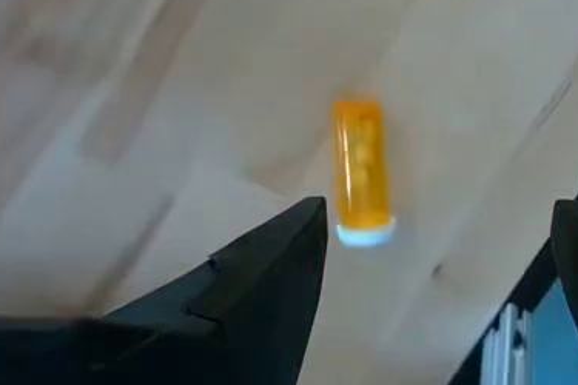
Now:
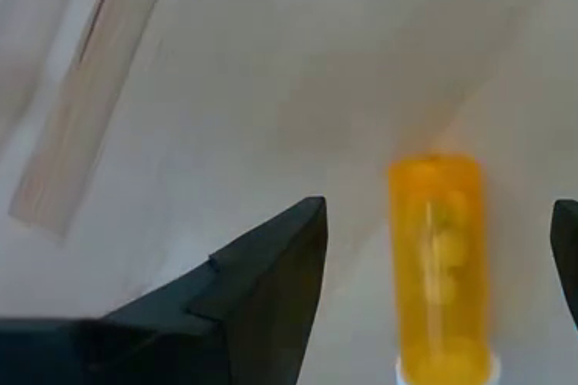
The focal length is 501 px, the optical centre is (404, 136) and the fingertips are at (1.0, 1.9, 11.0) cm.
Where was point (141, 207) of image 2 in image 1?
[175, 141]
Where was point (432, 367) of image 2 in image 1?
[360, 217]
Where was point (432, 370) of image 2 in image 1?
[360, 218]
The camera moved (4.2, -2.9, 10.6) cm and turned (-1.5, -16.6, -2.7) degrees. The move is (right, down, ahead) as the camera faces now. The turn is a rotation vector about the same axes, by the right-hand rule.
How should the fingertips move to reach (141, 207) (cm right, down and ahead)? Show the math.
Match in image 1: (175, 141)
Lens distortion: small
With the camera's turn undone = (175, 141) rotated by (1.5, 16.6, 2.7) degrees = (334, 121)
Disparity in x = 334 - 141 = 193 px
Pixels from centre = 334 - 404 = -70 px
Depth = (focal length * move right - pixels from centre * move ahead) / disparity = (501 * 4.2 - (-70) * 10.6) / 193 = (2104.2 - (-742)) / 193 = 2846.2 / 193 = 14.7 cm
Right of the camera = (x - centre x) * depth / focal length = (141 - 404) * 14.7 / 501 = -7.7 cm
Down from the camera = (y - centre y) * depth / focal length = (207 - 136) * 14.7 / 501 = 2.1 cm
From the fingertips = (right, down, depth) - fingertips = (-7.7, 2.1, 14.7) - (1.0, 1.9, 11.0) = (-8.7, 0.2, 3.7) cm
If I closed now, would that point be between the fingertips? no
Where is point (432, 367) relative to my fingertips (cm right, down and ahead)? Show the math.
Match in image 1: (360, 217)
Lens distortion: small
With the camera's turn undone = (360, 217) rotated by (1.5, 16.6, 2.7) degrees = (503, 206)
Disparity in y = 206 - 367 = -161 px
Pixels from centre = 206 - 136 = 70 px
Depth = (focal length * move down - pixels from centre * move ahead) / disparity = (501 * (-2.9) - 70 * 10.6) / (-161) = (-1452.9 - 742) / (-161) = -2194.9 / (-161) = 13.6 cm
Right of the camera = (x - centre x) * depth / focal length = (432 - 404) * 13.6 / 501 = 0.8 cm
Down from the camera = (y - centre y) * depth / focal length = (367 - 136) * 13.6 / 501 = 6.3 cm
From the fingertips = (right, down, depth) - fingertips = (0.8, 6.3, 13.6) - (1.0, 1.9, 11.0) = (-0.2, 4.4, 2.6) cm
If I closed now, would that point be between the fingertips? no
